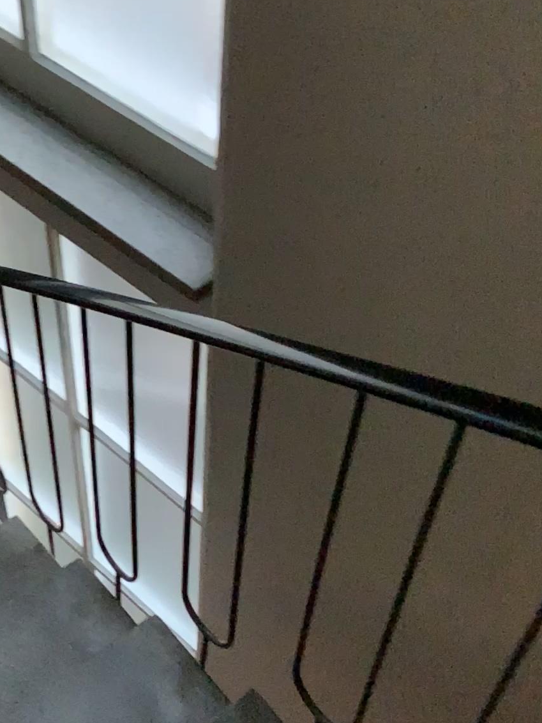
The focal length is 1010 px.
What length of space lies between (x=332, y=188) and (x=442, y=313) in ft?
0.83

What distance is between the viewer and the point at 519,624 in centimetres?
184

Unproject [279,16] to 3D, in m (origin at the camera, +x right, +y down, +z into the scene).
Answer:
(0.01, -0.49, 1.47)

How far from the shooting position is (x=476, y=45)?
127 cm

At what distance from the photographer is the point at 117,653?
6.87 feet

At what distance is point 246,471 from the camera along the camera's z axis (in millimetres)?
1844

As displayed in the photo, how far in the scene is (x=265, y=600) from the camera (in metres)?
2.42

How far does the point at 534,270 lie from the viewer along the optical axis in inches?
54.6

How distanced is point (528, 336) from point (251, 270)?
1.78 ft

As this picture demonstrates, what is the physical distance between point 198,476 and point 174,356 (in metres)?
0.40

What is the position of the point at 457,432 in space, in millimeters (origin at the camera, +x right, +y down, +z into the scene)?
(299, 116, 1659)

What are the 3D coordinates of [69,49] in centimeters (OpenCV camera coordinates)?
(-46, -71, 230)

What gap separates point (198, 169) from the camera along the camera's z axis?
2.15m

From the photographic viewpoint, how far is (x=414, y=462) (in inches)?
71.8

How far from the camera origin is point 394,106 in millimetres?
1406
